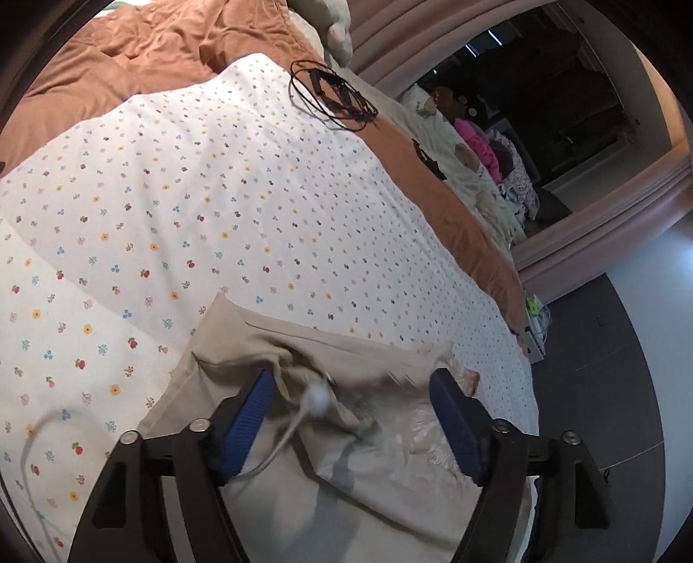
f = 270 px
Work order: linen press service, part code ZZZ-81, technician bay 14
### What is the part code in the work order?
The part code is ZZZ-81.

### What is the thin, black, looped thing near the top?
It looks like a coiled black cable.

### Which is further off, the spot at (504, 208) or the floral bed sheet seen at (195, 195)?
the spot at (504, 208)

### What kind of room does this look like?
A bedroom

### Estimate the distance from the camera to the spot at (438, 238). Use inches. Spell it out.
twenty-four inches

### At what distance from the camera does the spot at (466, 437) appear, in inches? Spell it out.
three inches

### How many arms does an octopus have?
An octopus has eight arms.

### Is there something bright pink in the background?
Yes, there is

